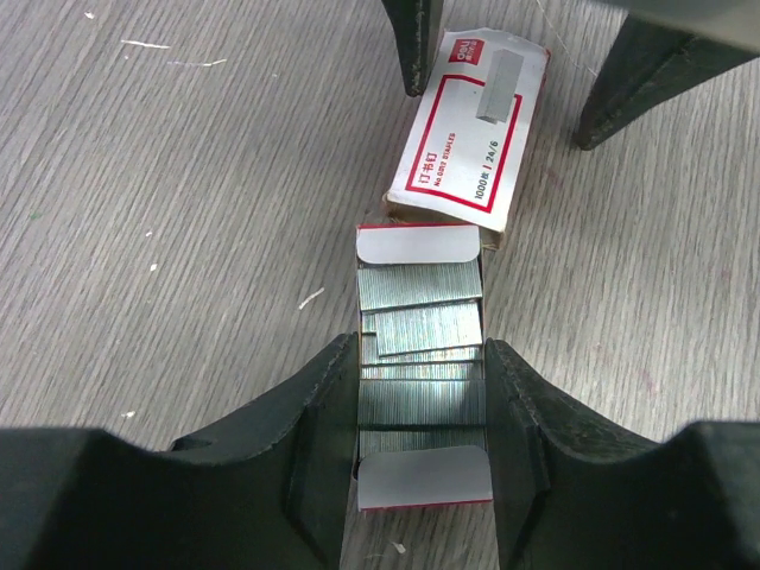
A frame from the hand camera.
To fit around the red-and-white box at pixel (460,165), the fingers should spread 1.4 inches.
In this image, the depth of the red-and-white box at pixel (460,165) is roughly 6.0 inches.
